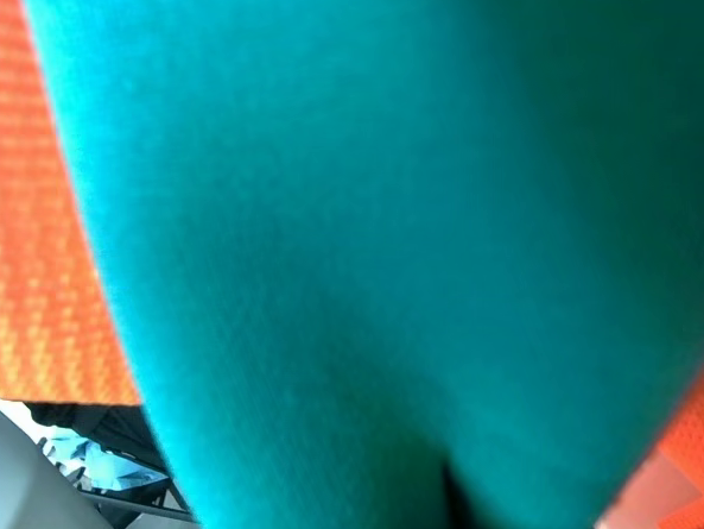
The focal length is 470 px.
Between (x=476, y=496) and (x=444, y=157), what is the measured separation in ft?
0.15

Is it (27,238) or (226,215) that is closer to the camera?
(226,215)

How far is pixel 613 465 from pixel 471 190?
0.145 ft

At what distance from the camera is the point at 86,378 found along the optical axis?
0.256ft

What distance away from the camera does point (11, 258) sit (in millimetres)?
74

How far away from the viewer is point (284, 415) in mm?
54

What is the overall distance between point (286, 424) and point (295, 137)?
3.3cm

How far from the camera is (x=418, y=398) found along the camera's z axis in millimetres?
58

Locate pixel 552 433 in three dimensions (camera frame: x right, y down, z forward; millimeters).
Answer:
(26, 22, 61)

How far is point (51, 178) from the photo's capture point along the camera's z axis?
0.07 meters

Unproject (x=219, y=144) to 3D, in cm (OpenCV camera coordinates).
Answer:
(-1.4, -1.3, 5.0)

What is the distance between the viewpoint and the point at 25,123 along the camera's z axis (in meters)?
0.07

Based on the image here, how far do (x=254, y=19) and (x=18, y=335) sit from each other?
0.06m

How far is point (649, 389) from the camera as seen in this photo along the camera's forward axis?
0.203 feet

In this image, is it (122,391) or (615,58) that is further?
(122,391)

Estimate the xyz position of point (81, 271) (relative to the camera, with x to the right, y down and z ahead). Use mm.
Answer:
(-44, 1, 75)

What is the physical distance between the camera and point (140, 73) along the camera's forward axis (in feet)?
0.16

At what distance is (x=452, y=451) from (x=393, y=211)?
0.109ft

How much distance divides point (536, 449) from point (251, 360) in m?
0.04

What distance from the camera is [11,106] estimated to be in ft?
0.22
